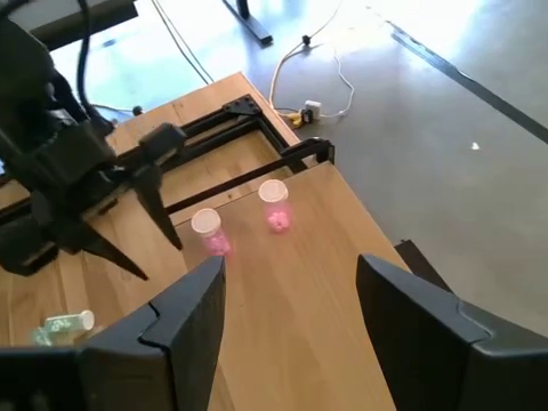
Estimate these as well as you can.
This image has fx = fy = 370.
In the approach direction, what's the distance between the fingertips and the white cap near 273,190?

9.3 inches

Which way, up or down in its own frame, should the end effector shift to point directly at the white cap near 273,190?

Down

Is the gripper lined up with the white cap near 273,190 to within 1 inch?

No

